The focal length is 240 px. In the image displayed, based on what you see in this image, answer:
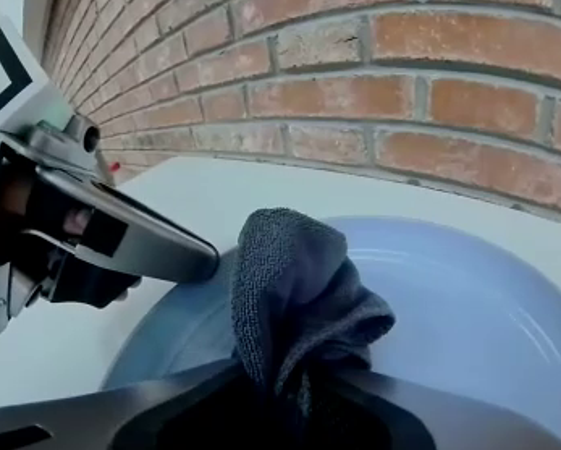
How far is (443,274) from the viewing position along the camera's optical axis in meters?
0.145

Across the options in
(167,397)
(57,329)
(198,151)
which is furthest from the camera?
(198,151)

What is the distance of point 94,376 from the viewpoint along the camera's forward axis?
14.7 centimetres

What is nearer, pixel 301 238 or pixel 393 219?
pixel 301 238

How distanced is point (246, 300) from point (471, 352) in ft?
0.443

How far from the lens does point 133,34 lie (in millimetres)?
417

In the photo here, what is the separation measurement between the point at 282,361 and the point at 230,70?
0.390 m

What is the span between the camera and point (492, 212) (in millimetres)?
208

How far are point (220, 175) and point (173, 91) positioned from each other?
0.230 meters

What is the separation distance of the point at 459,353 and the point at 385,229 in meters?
0.093

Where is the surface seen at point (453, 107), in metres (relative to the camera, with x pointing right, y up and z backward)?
(0.168, 0.116, -0.198)

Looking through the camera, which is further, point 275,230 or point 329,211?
point 329,211

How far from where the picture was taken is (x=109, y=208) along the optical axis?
10.9 cm

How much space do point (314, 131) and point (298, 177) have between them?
65 millimetres

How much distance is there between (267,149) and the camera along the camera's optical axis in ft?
1.253

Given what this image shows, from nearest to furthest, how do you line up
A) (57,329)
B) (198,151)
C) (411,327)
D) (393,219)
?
(411,327), (393,219), (57,329), (198,151)

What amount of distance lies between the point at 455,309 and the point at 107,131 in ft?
3.661

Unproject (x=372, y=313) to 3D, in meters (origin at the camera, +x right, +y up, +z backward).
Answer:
(0.042, -0.039, -0.102)

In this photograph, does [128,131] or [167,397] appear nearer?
[167,397]

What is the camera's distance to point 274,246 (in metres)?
0.099

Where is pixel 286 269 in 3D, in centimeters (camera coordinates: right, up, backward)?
(0.3, -1.8, -9.7)

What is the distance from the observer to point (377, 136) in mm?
266

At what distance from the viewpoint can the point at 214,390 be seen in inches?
2.70
